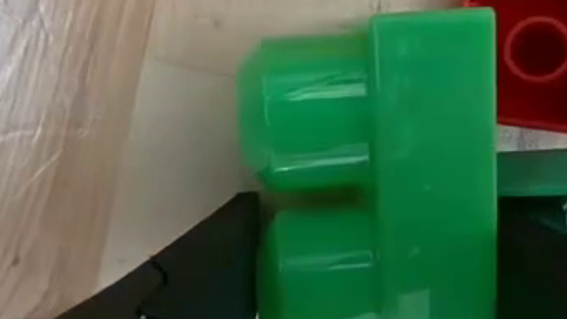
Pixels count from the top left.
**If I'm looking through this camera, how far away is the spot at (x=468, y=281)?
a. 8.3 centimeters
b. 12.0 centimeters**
a

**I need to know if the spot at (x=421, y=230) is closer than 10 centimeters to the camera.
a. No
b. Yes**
b

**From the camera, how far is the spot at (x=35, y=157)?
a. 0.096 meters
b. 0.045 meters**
a

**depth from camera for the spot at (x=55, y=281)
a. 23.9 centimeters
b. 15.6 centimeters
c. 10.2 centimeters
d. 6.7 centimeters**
c

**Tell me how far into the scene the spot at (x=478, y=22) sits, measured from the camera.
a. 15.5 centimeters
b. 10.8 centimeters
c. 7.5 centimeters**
c

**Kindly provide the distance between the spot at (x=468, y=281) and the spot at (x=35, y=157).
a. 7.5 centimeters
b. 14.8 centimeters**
a

